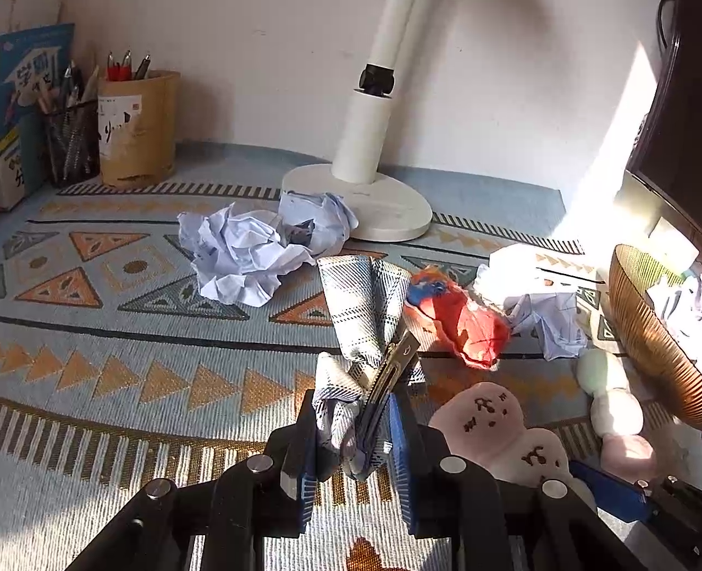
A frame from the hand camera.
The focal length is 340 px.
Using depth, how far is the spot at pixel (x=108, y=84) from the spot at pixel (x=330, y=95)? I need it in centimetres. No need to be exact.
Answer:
25 cm
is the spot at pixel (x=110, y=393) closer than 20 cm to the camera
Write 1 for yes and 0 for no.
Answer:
1
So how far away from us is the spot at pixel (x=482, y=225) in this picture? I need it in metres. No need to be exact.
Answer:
0.39 m
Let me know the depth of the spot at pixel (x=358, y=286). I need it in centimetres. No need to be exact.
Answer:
12 cm
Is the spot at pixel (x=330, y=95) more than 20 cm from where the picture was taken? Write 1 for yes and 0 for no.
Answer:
1
